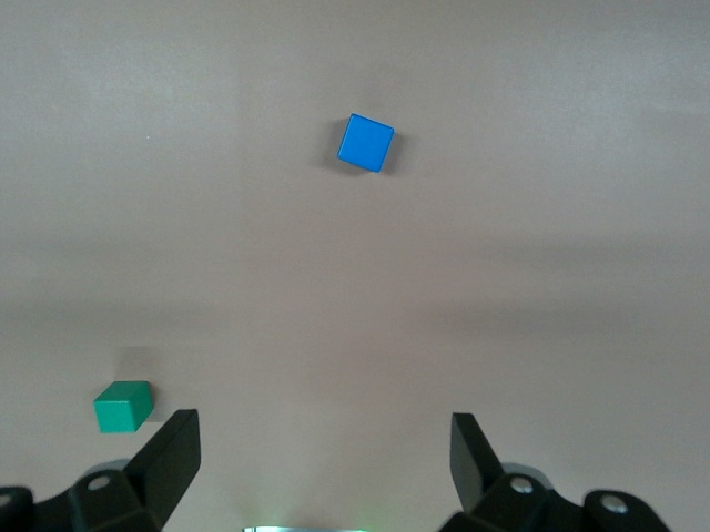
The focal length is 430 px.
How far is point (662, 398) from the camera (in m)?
0.604
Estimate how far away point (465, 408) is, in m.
0.611
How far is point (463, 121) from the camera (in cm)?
50.1
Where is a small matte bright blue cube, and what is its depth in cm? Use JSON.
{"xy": [368, 137], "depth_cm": 46.1}
